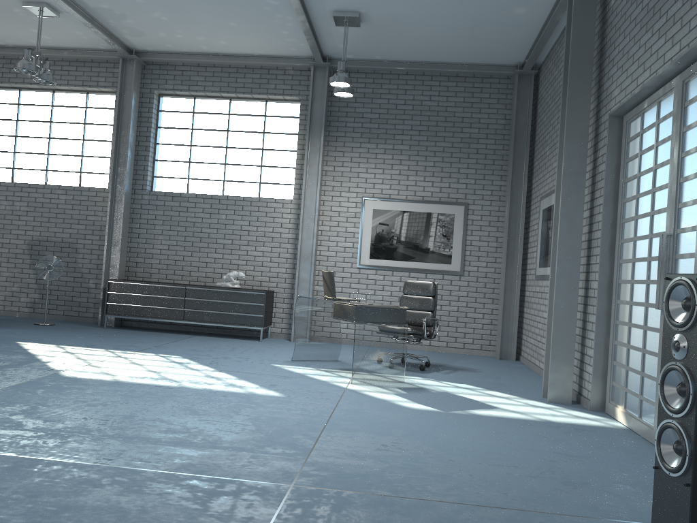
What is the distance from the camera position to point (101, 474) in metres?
2.73

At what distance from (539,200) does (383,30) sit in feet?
9.41

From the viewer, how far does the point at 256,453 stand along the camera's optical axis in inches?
126

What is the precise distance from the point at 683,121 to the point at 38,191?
8568 mm

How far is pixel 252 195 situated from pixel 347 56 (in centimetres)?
241

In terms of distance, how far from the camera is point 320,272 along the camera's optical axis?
28.3 feet

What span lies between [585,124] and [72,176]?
744 centimetres

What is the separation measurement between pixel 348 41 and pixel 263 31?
1.10 m

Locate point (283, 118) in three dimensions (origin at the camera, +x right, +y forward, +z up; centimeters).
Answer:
(-96, 895, 212)

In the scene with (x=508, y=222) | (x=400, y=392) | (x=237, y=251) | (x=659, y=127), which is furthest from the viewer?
(x=237, y=251)

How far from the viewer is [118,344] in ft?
22.5

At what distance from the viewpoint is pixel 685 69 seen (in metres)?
3.95

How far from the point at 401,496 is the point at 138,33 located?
7.41 m

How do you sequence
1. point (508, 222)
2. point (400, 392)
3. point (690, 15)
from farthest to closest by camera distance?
point (508, 222), point (400, 392), point (690, 15)

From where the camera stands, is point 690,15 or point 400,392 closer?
point 690,15

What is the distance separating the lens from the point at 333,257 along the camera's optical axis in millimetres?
8622

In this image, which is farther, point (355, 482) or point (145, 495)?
point (355, 482)

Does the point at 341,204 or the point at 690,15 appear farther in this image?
the point at 341,204

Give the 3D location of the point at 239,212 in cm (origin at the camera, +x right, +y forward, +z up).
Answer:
(-159, 877, 71)

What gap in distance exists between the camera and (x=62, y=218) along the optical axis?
9.03 metres

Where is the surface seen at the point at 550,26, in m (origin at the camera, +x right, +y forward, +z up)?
(2.23, 6.66, 2.60)

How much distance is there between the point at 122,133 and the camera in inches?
344

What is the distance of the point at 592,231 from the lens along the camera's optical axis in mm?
5318
